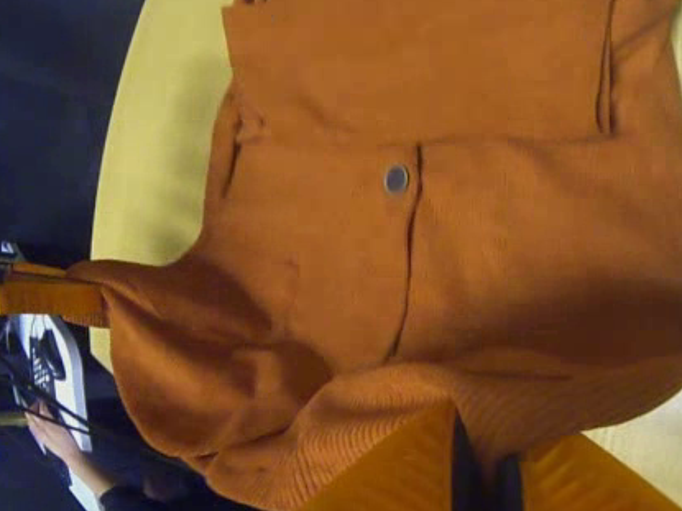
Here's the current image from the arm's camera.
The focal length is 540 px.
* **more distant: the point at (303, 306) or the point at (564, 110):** point at (303, 306)
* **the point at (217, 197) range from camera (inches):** 19.0
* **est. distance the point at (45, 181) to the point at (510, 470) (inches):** 49.7
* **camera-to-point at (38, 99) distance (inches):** 36.4
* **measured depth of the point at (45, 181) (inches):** 43.5
